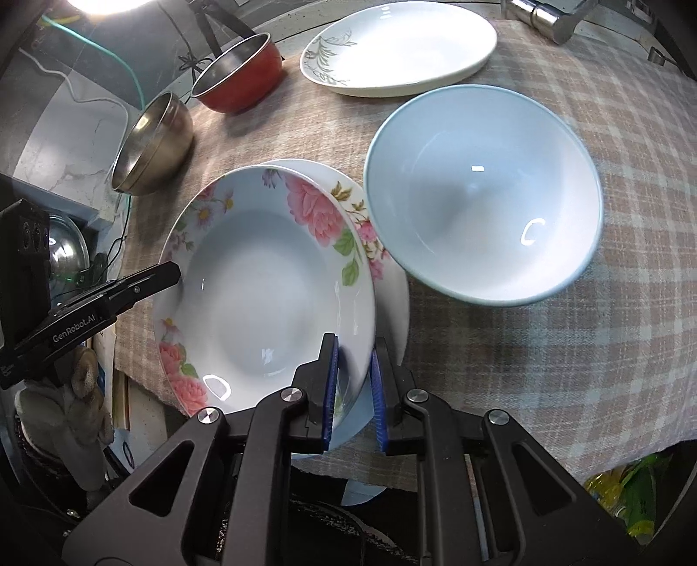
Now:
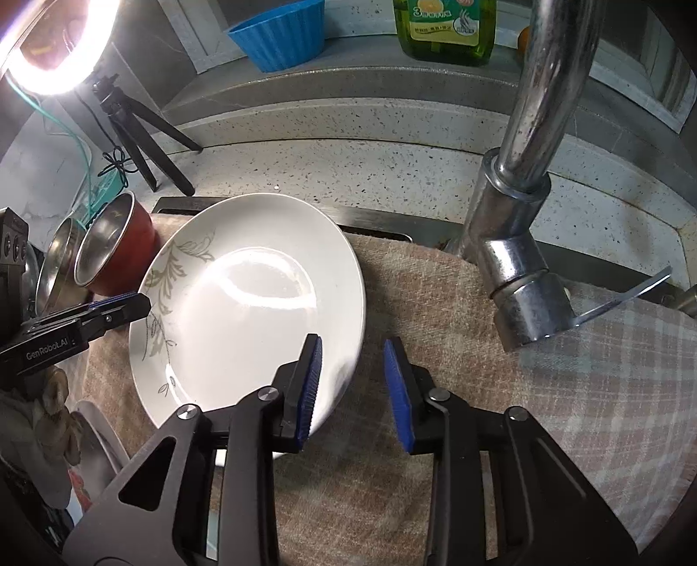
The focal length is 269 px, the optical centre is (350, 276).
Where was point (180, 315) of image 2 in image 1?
[345, 68]
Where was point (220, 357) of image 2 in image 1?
[398, 67]
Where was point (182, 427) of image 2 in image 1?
on the gripper
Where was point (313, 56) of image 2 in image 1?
out of view
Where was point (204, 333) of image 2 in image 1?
[375, 65]
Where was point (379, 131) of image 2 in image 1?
out of view
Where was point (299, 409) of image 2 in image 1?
on the gripper
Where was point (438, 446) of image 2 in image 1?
on the gripper
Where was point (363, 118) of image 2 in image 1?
out of view
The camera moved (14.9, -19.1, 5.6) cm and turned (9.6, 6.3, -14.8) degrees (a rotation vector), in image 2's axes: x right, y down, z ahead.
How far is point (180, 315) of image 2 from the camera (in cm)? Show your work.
In image 1: (345, 68)
Lens distortion: too large to triangulate
Estimated depth ≈ 17.5 cm
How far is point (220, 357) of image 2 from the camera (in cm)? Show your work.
In image 1: (398, 67)
Lens distortion: too large to triangulate
Estimated depth ≈ 15.8 cm
